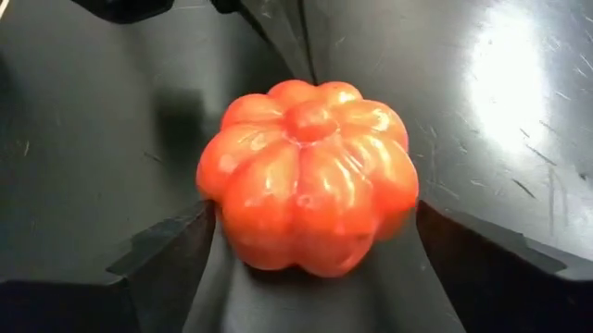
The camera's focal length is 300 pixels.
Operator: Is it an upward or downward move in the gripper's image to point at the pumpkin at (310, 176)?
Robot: up
